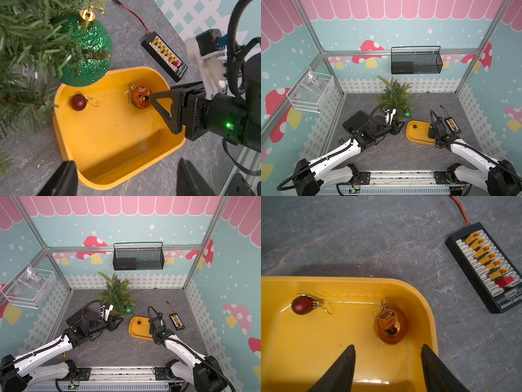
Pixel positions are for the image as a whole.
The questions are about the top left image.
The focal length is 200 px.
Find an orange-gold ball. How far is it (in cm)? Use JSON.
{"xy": [140, 97], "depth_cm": 42.3}
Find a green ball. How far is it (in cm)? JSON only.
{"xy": [86, 50], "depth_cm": 12.2}
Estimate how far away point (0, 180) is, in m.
0.265
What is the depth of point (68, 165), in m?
0.093
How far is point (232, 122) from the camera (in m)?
0.272
